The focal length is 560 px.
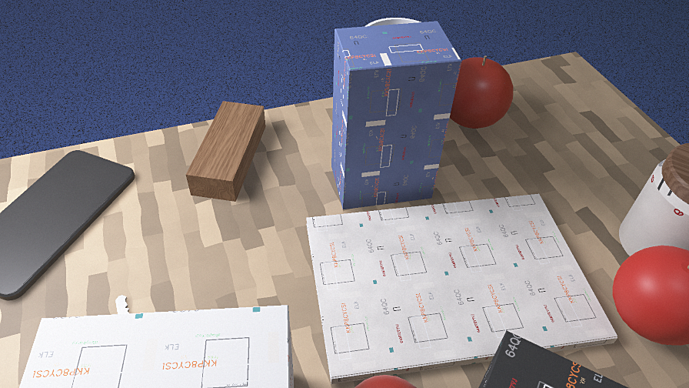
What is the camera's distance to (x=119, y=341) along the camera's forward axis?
320 millimetres

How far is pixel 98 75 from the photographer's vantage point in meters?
1.936

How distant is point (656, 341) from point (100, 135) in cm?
166.6

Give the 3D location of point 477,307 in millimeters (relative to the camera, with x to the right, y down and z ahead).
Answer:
(106, 90, 443)

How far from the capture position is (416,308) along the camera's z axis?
0.441 meters

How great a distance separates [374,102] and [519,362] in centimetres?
22.8

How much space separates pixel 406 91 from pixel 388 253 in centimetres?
13.9

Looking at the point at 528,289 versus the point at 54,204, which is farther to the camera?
the point at 54,204

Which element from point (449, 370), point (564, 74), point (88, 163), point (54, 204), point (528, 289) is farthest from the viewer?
point (564, 74)

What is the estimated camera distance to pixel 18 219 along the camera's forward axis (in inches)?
19.30

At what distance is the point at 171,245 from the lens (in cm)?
48.7

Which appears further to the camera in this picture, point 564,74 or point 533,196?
point 564,74

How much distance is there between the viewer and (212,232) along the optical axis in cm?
49.8

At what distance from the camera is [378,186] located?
1.667 feet

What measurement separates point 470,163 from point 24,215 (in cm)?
42.4

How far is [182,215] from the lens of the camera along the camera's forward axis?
511mm

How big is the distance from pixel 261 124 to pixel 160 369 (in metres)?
0.322

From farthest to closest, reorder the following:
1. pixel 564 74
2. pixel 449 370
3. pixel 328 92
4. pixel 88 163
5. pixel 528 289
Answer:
pixel 328 92 → pixel 564 74 → pixel 88 163 → pixel 528 289 → pixel 449 370

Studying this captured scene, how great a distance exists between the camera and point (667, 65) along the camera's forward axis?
2.102 meters

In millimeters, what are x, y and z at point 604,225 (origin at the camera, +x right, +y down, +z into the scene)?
(243, 30, 520)

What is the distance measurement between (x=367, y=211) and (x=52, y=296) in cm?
27.5

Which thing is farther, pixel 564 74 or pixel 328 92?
pixel 328 92

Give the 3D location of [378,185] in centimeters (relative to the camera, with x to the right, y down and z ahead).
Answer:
(3.1, -0.7, 50.7)
